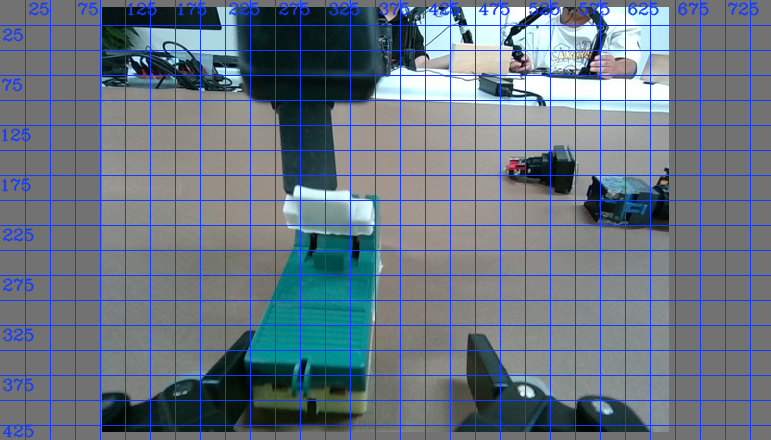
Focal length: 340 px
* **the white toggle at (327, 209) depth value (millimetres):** 143
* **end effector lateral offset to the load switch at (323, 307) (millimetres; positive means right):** -16
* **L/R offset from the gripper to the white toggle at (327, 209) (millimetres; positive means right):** -15
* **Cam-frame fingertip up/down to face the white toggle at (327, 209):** up
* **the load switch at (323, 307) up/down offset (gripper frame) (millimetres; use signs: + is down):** -29
